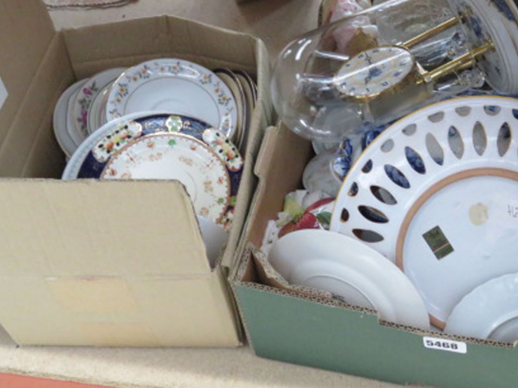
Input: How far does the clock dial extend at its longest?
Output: 77 mm
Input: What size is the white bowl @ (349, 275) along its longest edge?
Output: 140 mm
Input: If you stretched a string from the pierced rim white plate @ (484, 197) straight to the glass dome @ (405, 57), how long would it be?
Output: 152 mm
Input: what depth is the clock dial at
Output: 1058 mm
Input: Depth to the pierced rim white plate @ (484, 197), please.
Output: 1019 mm
